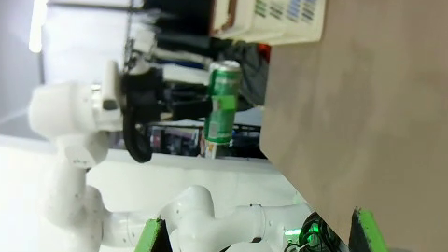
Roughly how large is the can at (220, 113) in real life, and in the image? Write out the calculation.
True size: about 14.1 cm
Edge pixels: (218, 144), (226, 60)
Size in pixels = sqrt((226 - 218)^2 + (144 - 60)^2) = 84 px
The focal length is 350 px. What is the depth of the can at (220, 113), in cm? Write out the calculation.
Depth = focal length * true size / size in pixels = 350 * 14.1 / 84 = 58.8 cm
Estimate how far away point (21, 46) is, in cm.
186.8
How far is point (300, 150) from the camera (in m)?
0.794
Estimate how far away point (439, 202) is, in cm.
35.6
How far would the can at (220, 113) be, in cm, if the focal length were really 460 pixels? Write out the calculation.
Depth = focal length * true size / size in pixels = 460 * 14.1 / 84 = 77.2 cm
